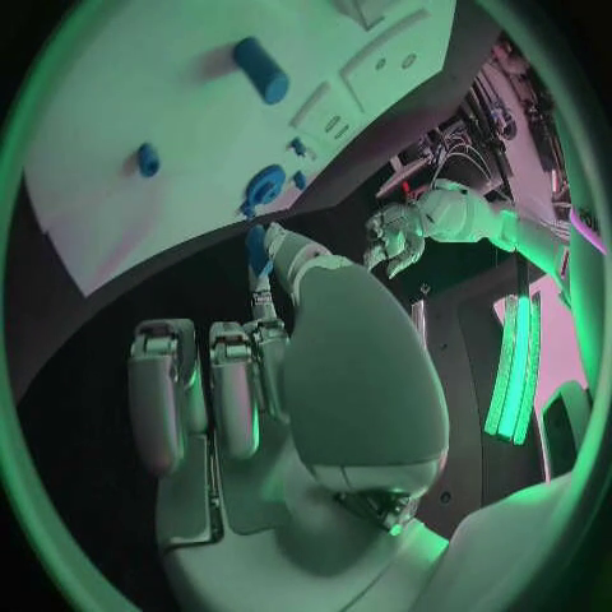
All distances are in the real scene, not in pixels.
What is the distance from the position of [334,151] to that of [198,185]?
0.758 ft

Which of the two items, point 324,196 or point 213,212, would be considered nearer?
point 213,212

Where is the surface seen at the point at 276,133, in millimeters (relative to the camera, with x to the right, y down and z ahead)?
(-27, -144, 144)

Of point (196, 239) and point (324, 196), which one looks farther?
point (324, 196)

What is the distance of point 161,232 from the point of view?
5.70 inches

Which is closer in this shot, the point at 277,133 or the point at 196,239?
the point at 277,133

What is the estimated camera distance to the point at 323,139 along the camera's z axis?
19.0 centimetres

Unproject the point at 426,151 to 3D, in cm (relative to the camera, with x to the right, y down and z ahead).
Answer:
(103.6, -103.0, 97.9)

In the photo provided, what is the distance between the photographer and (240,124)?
4.05 inches

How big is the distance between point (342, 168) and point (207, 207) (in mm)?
321

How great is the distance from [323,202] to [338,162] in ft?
0.768

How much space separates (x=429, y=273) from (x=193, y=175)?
119.84 inches

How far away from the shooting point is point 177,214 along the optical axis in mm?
146

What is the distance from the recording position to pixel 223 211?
210 millimetres

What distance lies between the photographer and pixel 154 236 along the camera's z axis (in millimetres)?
141

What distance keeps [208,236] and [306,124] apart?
0.656 ft

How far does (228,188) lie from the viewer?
0.176 m

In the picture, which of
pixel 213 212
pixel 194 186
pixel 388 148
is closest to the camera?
pixel 194 186

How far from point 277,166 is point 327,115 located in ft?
0.268

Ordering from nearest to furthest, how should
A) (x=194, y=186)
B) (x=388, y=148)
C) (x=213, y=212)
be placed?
1. (x=194, y=186)
2. (x=213, y=212)
3. (x=388, y=148)

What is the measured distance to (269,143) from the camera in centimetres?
15.3

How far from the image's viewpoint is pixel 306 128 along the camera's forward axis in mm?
153

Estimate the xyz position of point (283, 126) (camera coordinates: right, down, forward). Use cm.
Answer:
(-1.9, -14.8, 14.1)
